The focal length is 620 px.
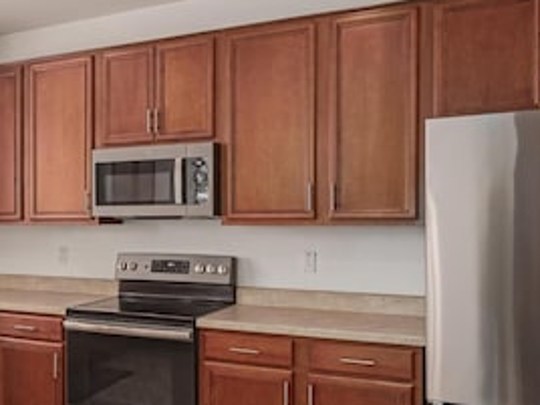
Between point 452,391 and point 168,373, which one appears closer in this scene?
point 452,391

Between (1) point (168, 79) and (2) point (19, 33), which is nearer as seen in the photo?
(1) point (168, 79)

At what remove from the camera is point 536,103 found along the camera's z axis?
2.93 meters

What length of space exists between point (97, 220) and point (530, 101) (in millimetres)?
2263

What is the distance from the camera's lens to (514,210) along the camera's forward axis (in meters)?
2.46

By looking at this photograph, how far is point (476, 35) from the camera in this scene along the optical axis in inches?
118

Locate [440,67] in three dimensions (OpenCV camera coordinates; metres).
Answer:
(0.72, -0.60, 3.03)

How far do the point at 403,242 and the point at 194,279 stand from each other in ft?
3.78

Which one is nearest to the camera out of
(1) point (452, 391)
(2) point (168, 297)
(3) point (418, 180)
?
(1) point (452, 391)

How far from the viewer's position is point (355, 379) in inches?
112

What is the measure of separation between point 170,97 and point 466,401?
6.82ft

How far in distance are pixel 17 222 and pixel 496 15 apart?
284 centimetres

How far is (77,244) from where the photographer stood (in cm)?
396

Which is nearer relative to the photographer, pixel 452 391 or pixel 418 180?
pixel 452 391

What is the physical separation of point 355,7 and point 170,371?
83.4 inches

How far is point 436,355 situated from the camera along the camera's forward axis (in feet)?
8.31

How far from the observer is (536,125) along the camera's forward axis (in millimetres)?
2446

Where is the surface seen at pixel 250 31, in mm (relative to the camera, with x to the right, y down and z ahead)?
(-121, -898, 3327)

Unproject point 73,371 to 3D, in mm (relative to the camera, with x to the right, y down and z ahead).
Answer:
(-1079, 938, 3232)

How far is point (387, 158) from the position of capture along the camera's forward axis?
311cm

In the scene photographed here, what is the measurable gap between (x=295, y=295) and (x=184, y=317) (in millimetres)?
712

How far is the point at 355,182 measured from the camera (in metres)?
3.15

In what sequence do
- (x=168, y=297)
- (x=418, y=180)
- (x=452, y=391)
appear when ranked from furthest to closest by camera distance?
(x=168, y=297) > (x=418, y=180) > (x=452, y=391)
